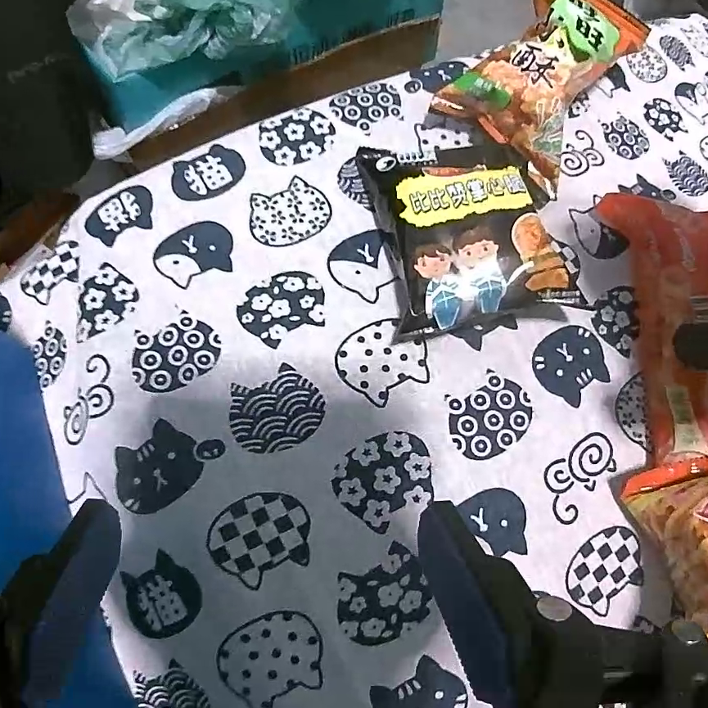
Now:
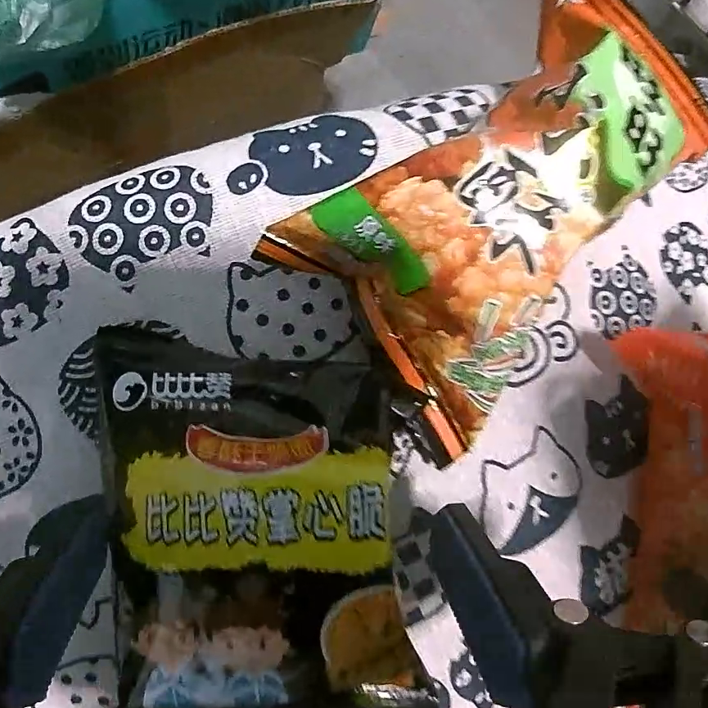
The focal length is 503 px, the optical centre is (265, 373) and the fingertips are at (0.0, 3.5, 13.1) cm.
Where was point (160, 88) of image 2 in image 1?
[310, 86]
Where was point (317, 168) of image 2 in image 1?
[444, 79]
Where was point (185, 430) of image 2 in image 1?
[420, 169]
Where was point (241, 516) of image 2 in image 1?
[458, 194]
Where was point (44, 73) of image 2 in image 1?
[239, 72]
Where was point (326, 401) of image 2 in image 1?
[482, 155]
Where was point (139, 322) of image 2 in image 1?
[377, 148]
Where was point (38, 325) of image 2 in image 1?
[322, 152]
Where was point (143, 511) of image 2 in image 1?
[409, 201]
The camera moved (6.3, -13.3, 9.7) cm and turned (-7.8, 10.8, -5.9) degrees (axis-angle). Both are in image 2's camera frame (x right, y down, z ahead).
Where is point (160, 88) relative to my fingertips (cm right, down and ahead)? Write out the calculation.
In image 1: (310, 86)
Lens distortion: too large to triangulate
Depth by eye: about 26.8 cm
Right of the camera: about -6.5 cm
Down from the camera: about -17.5 cm
From the fingertips = (right, down, depth) - fingertips = (-6.5, -17.5, 26.8) - (0.0, 3.5, 13.1) = (-6.5, -21.0, 13.7) cm
Would closing now pinch that exact spot? no
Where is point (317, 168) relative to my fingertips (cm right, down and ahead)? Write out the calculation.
In image 1: (444, 79)
Lens distortion: too large to triangulate
Depth by eye: about 14.1 cm
Right of the camera: about 1.5 cm
Down from the camera: about -6.1 cm
From the fingertips = (right, down, depth) - fingertips = (1.5, -6.1, 14.1) - (0.0, 3.5, 13.1) = (1.5, -9.6, 1.0) cm
Would closing now pinch that exact spot? no
